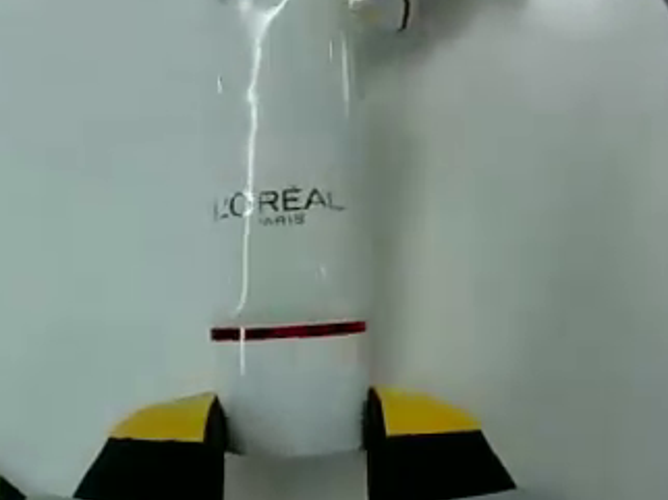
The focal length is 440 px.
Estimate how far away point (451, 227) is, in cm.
15.4
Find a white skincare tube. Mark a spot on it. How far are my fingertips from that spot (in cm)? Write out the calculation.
Where the fingertips would meet: at (276, 360), depth ≈ 12.4 cm
White skincare tube: at (287, 214), depth ≈ 11.5 cm
Forward = object depth − fingertip depth = 11.5 − 12.4 = -0.9 cm
Right of the fingertips ≈ 0.3 cm
Down from the fingertips ≈ -4.4 cm
Distance = √(forward² + right² + down²) = √((-0.9)² + 0.3² + (-4.4)²) = 4.5 cm
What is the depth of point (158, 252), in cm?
16.4
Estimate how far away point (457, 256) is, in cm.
14.7
